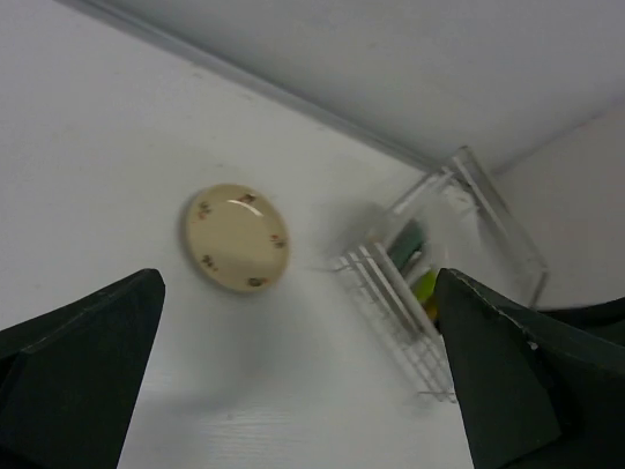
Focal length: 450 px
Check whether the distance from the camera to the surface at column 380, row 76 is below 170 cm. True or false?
True.
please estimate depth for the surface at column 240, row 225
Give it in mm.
598 mm.
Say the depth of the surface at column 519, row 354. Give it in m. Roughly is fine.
0.09 m.
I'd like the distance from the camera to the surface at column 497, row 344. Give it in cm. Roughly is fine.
10 cm.
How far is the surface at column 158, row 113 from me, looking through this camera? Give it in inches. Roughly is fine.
23 in.
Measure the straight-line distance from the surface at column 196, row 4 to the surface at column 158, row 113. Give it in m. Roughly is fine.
0.18 m.
